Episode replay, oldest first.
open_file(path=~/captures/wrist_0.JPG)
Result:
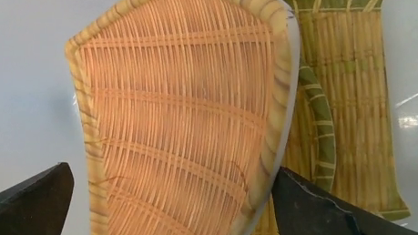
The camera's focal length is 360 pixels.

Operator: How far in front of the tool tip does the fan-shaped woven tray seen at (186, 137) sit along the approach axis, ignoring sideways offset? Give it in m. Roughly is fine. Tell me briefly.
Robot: 0.05 metres from the fingertips.
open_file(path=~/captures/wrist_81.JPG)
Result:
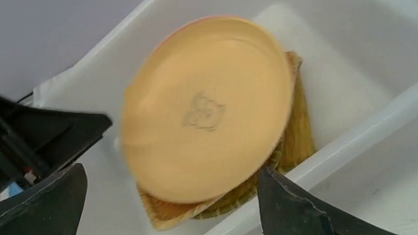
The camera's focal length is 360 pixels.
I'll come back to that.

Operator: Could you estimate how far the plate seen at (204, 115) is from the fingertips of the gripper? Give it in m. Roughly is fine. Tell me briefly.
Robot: Something like 0.23 metres.
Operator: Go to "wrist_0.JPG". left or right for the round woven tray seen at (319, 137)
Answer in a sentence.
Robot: The answer is right.
